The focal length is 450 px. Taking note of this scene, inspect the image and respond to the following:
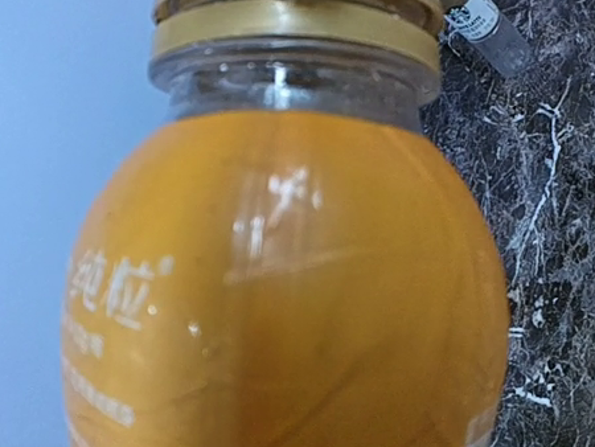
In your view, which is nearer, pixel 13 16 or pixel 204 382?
pixel 204 382

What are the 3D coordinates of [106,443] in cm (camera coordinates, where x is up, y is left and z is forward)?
(-2.9, 2.4, 5.1)

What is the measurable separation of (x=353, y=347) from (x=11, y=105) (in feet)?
1.958

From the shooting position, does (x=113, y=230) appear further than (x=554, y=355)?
No

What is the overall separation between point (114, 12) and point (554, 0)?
0.596 metres

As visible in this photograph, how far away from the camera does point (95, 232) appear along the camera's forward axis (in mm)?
59

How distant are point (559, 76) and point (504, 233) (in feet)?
0.613

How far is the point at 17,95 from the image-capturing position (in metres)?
0.491

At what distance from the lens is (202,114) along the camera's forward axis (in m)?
0.060

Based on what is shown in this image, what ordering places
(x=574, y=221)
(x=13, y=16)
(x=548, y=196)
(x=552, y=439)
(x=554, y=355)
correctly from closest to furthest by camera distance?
(x=552, y=439) → (x=554, y=355) → (x=574, y=221) → (x=548, y=196) → (x=13, y=16)

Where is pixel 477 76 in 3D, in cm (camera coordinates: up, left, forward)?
(18.7, -23.6, 53.5)

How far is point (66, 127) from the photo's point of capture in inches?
20.76

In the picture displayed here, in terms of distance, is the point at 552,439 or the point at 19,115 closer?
the point at 552,439

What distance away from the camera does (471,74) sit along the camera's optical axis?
1.784ft

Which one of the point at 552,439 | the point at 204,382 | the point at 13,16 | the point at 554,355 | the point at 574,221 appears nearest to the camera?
the point at 204,382

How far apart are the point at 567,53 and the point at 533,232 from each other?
210 mm

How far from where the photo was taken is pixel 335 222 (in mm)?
50

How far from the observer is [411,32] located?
0.060 m

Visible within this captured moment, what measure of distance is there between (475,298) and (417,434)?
0.062ft

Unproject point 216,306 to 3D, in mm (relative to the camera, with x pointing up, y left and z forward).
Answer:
(-9, 9, 48)

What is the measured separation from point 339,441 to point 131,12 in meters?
0.675

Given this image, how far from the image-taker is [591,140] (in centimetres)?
37.6

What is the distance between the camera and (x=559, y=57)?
43.2 centimetres
